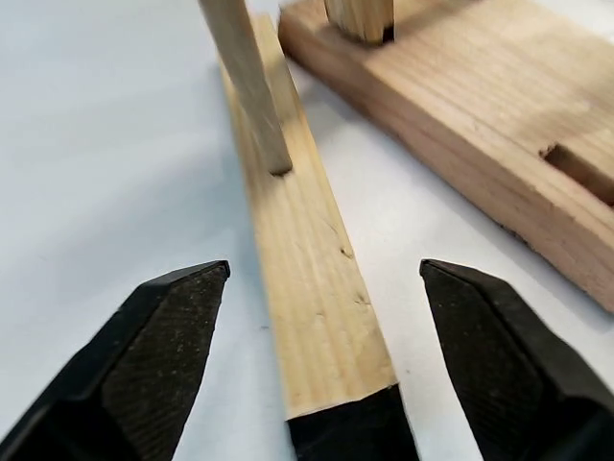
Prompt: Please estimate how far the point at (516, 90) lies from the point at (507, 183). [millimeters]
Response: 58 mm.

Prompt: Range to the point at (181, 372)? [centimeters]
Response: 7.0 cm.

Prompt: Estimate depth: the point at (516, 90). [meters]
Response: 0.148 m.

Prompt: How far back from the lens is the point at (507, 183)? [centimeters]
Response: 12.8 cm.

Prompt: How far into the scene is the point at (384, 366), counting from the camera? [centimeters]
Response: 9.5 cm.

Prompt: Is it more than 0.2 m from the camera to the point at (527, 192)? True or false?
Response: False.

